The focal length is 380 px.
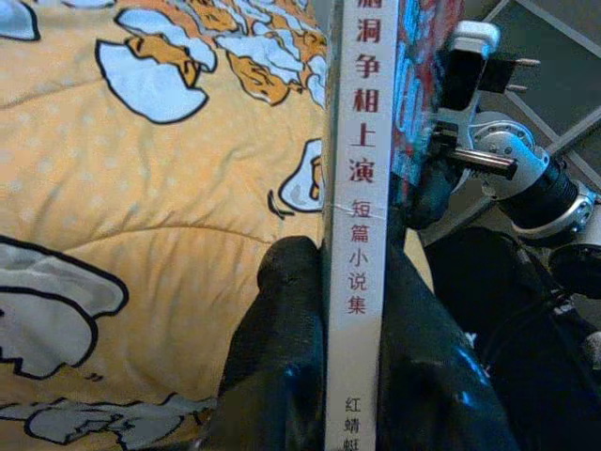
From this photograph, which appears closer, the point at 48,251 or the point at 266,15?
the point at 48,251

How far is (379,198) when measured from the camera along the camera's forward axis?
6.5 cm

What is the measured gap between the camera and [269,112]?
0.564 meters

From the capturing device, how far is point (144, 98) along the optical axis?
1.373 feet

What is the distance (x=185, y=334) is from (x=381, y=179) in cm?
36.0

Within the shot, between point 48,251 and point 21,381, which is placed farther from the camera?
point 21,381

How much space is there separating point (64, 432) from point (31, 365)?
7.46 inches

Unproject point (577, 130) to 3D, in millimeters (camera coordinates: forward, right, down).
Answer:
(1088, 780, -283)

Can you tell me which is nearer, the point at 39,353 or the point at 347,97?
the point at 347,97

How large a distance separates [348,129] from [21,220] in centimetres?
32.4

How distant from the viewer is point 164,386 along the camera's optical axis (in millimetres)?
428

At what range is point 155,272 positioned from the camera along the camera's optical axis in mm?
349

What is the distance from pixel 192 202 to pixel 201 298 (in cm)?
9.4

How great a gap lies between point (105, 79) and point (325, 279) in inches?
16.82

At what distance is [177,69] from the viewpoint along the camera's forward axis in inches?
19.19

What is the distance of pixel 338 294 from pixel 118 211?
32.0cm

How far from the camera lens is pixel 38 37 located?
0.373 metres

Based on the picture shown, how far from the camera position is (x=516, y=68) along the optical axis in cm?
24.1

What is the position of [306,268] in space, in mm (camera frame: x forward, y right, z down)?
(76, 0, 8)

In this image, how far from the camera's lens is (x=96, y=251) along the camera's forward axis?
32.3 cm

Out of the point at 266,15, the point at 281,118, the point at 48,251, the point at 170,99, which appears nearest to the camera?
the point at 48,251

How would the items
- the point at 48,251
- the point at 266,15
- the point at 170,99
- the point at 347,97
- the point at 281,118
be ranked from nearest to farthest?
1. the point at 347,97
2. the point at 48,251
3. the point at 170,99
4. the point at 281,118
5. the point at 266,15

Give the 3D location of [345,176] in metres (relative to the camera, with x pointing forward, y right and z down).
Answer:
(0.065, 0.007, -0.009)
